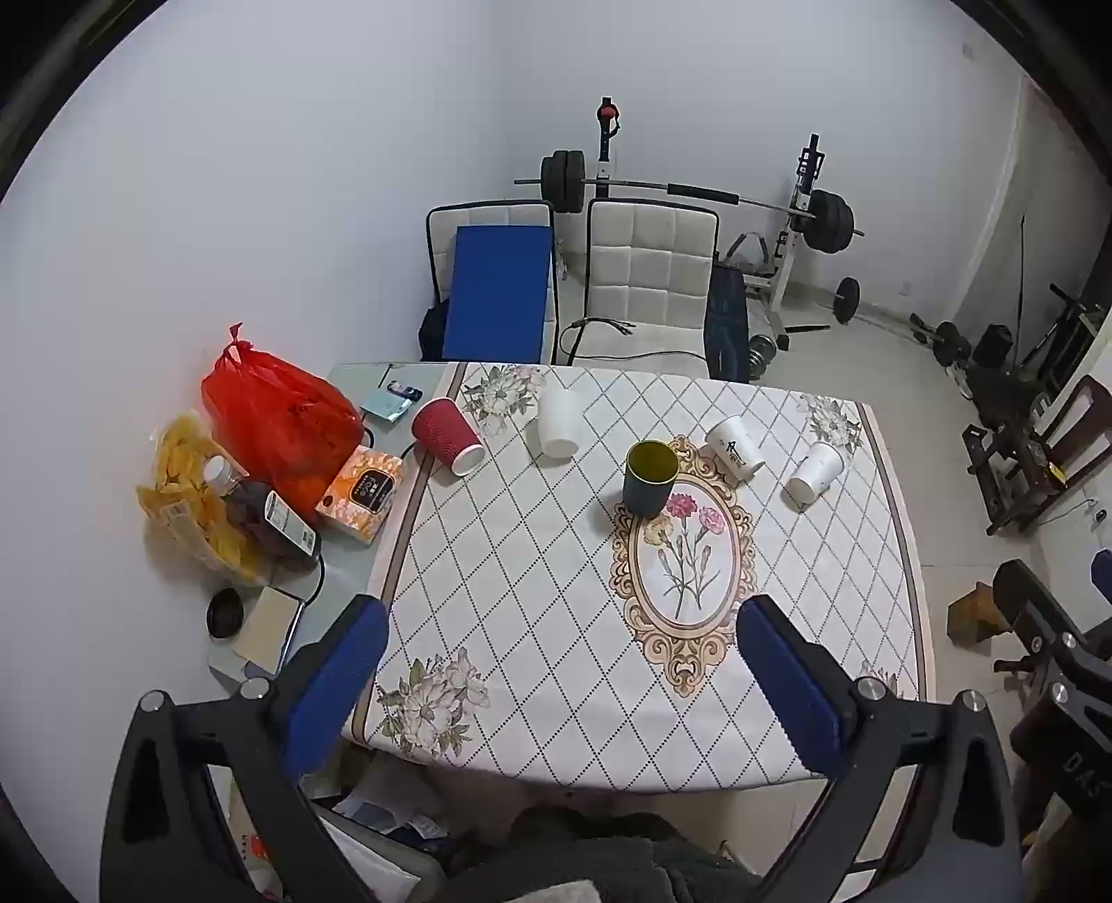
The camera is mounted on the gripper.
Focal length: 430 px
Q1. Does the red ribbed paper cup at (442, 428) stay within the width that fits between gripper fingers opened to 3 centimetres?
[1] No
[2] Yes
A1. [1] No

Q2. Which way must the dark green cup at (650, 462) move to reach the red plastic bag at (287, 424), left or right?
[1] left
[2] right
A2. [1] left

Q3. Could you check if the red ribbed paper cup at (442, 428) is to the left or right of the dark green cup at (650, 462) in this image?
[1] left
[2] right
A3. [1] left

